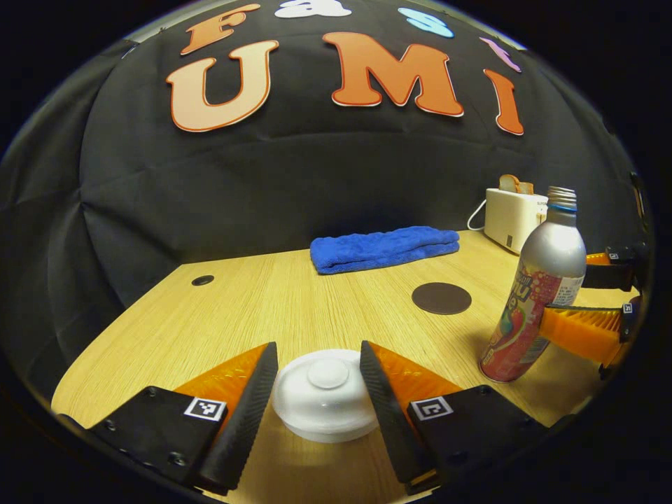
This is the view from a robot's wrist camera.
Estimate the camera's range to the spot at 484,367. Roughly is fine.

0.16 meters

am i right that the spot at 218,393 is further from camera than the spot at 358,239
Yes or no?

no

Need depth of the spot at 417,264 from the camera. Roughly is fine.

0.46 meters

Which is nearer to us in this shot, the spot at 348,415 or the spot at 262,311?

the spot at 348,415

